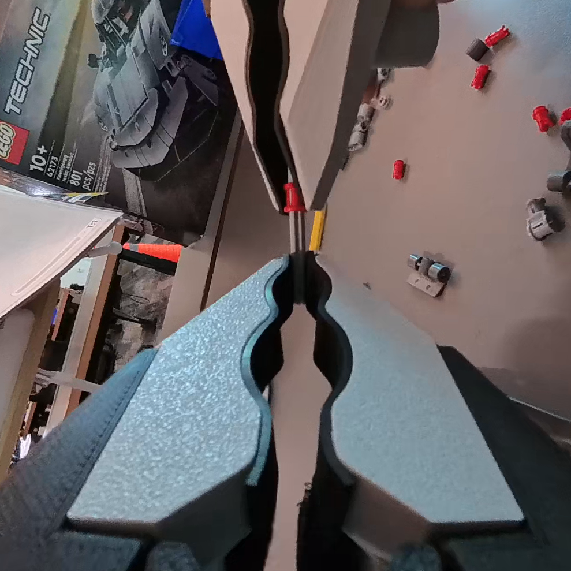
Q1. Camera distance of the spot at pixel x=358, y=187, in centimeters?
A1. The spot at pixel x=358, y=187 sits about 30.4 centimeters away.

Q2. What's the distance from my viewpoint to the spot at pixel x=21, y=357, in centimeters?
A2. I'd estimate 30.9 centimeters.

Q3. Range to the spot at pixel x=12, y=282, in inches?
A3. Looks like 12.2 inches.

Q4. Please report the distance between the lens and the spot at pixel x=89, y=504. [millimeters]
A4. I'd say 65 millimeters.

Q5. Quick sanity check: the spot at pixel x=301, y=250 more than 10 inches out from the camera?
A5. Nope.

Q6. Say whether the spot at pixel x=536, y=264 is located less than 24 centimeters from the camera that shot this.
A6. Yep.

